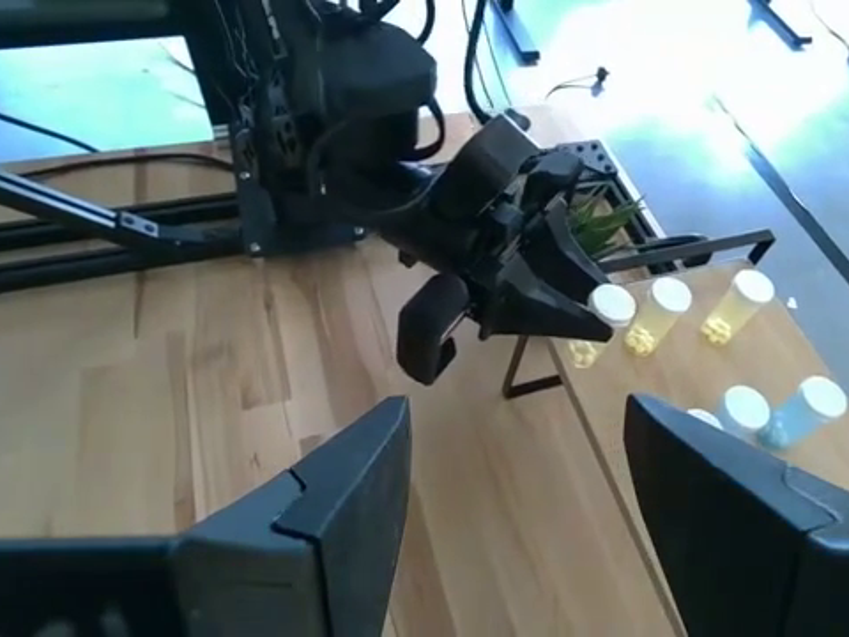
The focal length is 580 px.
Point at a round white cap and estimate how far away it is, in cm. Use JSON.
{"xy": [747, 406], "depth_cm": 32.7}
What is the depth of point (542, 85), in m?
2.250
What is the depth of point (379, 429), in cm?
8.8
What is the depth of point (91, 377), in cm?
50.7
